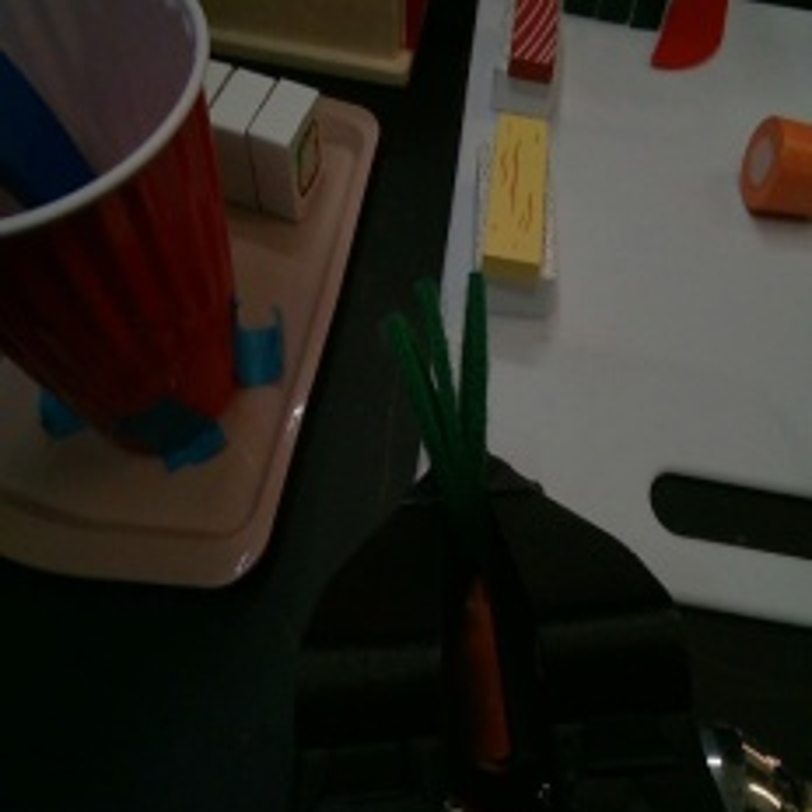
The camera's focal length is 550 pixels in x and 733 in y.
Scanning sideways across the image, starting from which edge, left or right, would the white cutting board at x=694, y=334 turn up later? Left
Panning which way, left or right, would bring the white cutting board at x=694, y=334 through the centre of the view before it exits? Right
